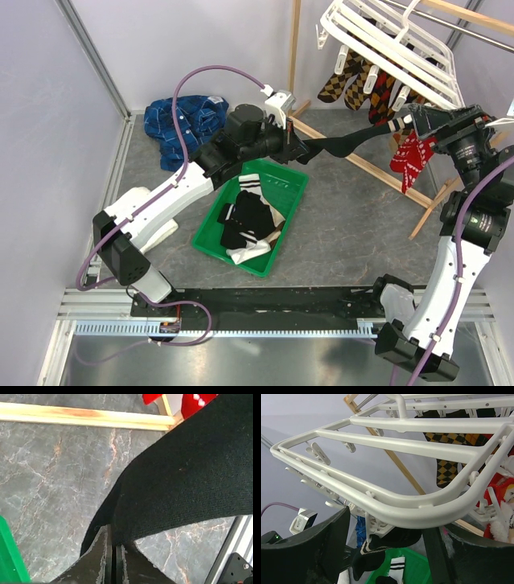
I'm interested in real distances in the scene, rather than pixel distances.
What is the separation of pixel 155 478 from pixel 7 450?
0.409 metres

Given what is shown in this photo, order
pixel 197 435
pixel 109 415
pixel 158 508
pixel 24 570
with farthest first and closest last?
1. pixel 109 415
2. pixel 24 570
3. pixel 197 435
4. pixel 158 508

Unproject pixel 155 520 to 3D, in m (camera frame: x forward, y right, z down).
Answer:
(0.119, 0.012, 0.013)

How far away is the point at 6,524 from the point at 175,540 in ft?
1.035

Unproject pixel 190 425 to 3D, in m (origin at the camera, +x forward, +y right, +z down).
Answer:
(0.156, 0.034, -0.033)

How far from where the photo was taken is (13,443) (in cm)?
49.0

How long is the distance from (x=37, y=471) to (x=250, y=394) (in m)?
0.398

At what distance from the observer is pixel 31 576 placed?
42.5 cm

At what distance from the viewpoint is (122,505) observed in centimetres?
13.0

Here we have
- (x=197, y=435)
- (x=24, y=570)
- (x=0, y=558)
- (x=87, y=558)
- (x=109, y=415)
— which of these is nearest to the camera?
(x=87, y=558)

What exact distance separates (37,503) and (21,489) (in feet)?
0.108

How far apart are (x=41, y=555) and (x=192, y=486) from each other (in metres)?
0.369

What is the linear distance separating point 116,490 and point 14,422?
422 millimetres

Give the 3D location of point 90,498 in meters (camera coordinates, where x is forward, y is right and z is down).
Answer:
(0.516, -0.064, 0.016)

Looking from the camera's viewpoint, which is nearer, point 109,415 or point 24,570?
point 24,570

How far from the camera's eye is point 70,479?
0.513m

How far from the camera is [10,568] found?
0.392 meters

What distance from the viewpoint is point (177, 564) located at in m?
0.545

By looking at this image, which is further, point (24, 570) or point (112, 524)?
point (24, 570)

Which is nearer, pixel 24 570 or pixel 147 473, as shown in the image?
pixel 147 473

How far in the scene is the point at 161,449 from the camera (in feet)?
0.493

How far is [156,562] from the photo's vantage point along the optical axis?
528 mm

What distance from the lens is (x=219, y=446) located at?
13.7cm
